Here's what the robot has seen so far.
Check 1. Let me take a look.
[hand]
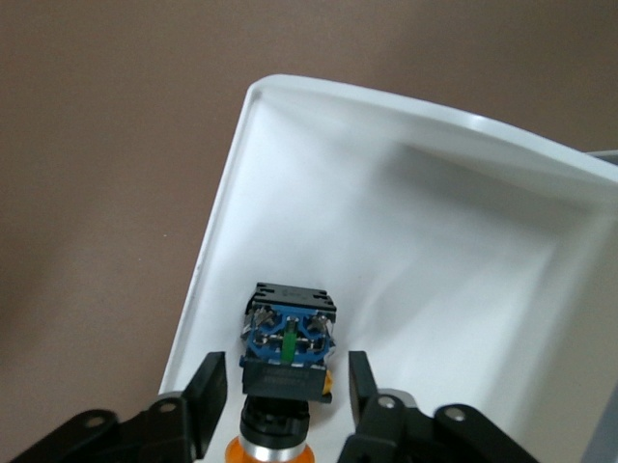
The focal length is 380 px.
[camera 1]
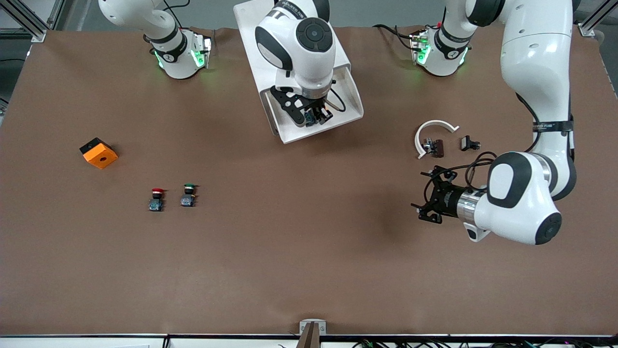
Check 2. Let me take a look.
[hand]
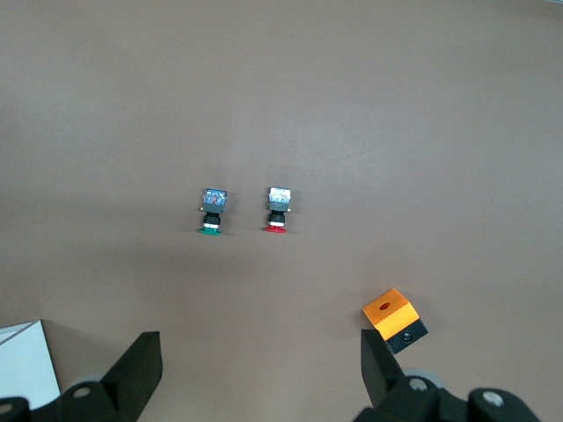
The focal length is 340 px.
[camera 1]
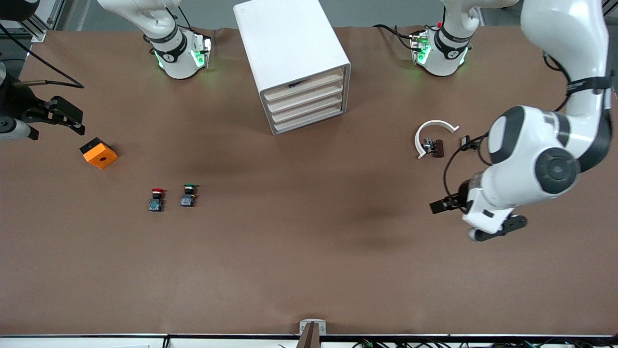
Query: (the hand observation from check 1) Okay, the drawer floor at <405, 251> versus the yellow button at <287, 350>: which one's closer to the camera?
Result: the yellow button
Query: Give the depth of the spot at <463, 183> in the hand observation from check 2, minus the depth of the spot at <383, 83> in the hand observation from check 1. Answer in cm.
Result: 24.4 cm
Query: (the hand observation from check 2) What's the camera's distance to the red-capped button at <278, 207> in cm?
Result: 58.3 cm
